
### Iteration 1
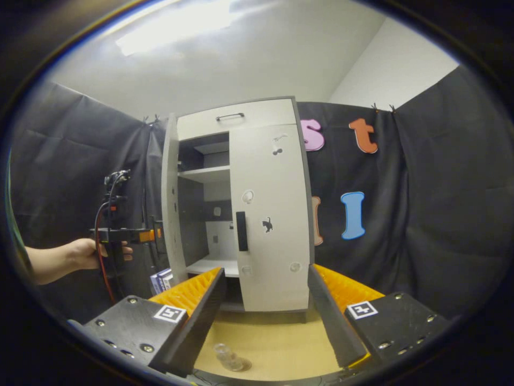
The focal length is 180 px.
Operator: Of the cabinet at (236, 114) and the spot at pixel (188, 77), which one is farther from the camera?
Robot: Out of the spot at pixel (188, 77) and the cabinet at (236, 114), the one further from the camera is the spot at pixel (188, 77).

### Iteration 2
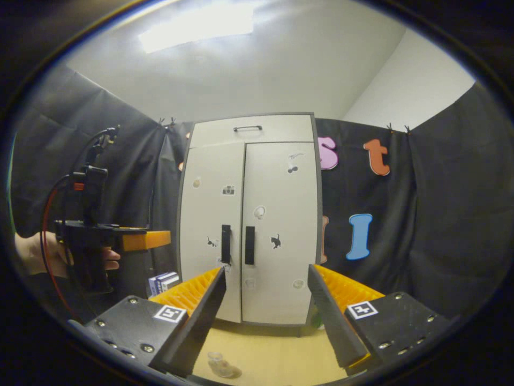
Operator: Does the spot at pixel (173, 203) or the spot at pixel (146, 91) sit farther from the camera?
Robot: Looking at the spot at pixel (173, 203) and the spot at pixel (146, 91), the one further back is the spot at pixel (146, 91).
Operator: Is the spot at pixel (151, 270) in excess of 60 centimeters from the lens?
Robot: yep
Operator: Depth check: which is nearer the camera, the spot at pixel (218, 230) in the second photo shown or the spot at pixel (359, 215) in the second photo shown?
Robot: Comparing how far the spot at pixel (218, 230) in the second photo shown and the spot at pixel (359, 215) in the second photo shown are from the camera, the nearer is the spot at pixel (218, 230) in the second photo shown.
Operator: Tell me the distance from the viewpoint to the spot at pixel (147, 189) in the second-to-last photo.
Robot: The spot at pixel (147, 189) in the second-to-last photo appears at a camera distance of 94.4 centimeters.
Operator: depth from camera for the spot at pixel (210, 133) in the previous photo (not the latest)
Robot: The spot at pixel (210, 133) in the previous photo (not the latest) is at a depth of 63.0 centimeters.
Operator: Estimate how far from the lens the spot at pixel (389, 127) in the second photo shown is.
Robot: The depth of the spot at pixel (389, 127) in the second photo shown is 98.4 centimeters.
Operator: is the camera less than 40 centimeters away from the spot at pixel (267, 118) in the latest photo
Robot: nope
